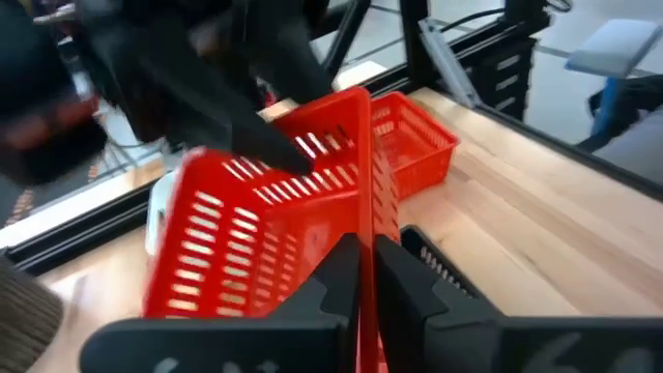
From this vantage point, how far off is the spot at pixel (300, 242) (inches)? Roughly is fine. roughly 7 in
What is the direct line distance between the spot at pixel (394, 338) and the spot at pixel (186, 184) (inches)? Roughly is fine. roughly 5 in
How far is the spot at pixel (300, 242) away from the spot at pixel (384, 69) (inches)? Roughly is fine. roughly 21 in
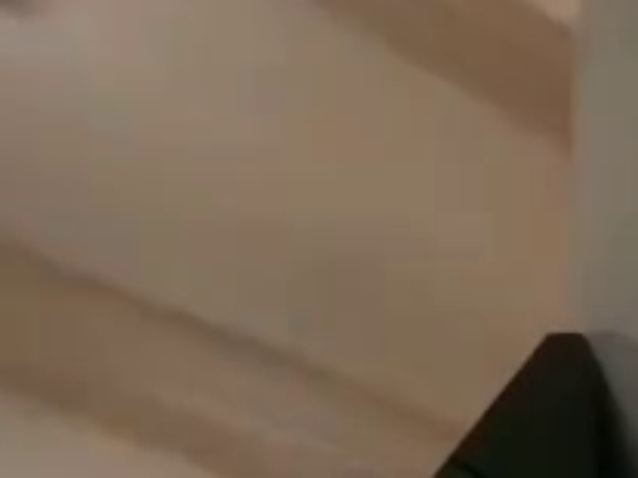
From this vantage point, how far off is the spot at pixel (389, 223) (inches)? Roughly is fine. roughly 7 in
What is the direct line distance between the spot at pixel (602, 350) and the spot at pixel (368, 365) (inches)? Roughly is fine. roughly 3 in
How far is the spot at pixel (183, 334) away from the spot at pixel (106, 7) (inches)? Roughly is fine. roughly 2 in
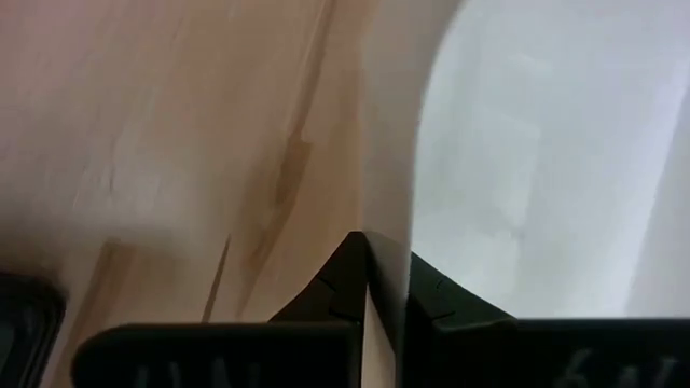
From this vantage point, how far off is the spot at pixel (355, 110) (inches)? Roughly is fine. roughly 7 in
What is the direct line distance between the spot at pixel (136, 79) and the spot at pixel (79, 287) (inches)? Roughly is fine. roughly 3 in
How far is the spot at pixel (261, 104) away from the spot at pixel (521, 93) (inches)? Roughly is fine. roughly 5 in
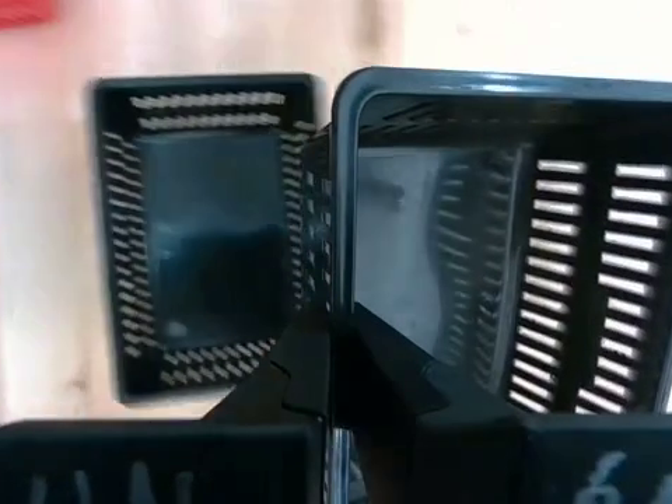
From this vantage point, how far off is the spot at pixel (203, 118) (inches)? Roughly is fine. roughly 9 in
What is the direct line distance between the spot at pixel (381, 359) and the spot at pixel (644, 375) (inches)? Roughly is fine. roughly 4 in
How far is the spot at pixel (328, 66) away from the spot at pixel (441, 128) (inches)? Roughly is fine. roughly 7 in
